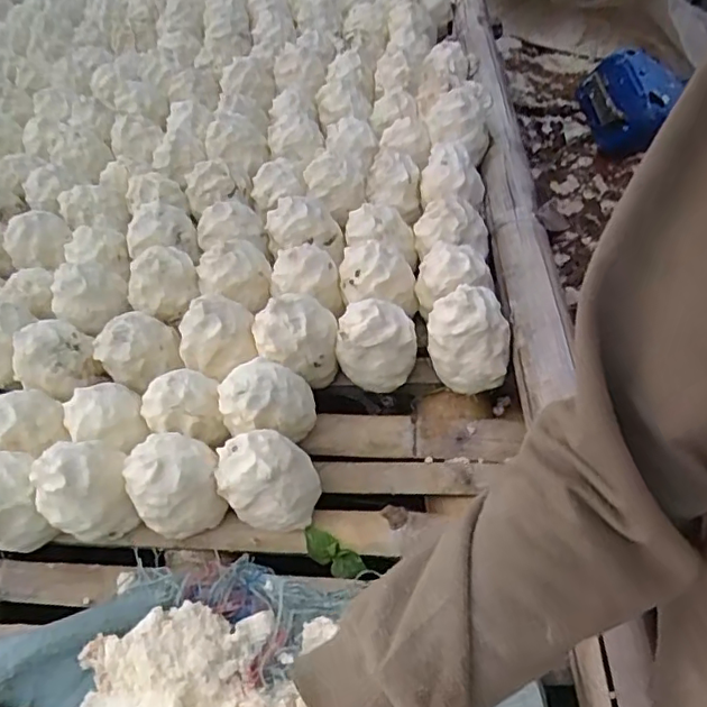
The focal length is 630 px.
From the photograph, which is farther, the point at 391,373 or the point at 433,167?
the point at 433,167

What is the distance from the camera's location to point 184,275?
0.719 m

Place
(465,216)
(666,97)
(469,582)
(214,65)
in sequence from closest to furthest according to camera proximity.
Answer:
(469,582)
(465,216)
(214,65)
(666,97)

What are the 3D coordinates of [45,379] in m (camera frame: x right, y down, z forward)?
(-0.327, 0.028, 0.668)

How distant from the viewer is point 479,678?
301mm

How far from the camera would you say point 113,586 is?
1.992 feet

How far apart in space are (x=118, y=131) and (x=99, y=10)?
1.610ft

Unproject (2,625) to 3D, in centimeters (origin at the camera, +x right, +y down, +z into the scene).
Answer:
(-33.2, 25.7, 59.4)

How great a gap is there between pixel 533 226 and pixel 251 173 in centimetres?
39.3

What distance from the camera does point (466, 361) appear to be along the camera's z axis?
65.4cm

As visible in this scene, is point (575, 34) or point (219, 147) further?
point (575, 34)

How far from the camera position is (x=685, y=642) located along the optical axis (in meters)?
0.371

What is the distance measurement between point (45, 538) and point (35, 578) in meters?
0.040

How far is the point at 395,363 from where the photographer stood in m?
0.666

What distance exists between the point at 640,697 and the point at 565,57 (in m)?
2.302

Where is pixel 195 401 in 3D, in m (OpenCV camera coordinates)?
(-0.158, 0.048, 0.631)

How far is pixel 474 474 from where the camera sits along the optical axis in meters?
0.648

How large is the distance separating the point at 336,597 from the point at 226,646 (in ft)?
0.344

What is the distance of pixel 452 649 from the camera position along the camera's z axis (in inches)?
11.80

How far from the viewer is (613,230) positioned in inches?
11.91

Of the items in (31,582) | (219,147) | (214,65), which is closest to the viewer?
(31,582)

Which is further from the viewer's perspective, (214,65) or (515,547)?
(214,65)

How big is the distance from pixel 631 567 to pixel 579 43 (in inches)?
94.87
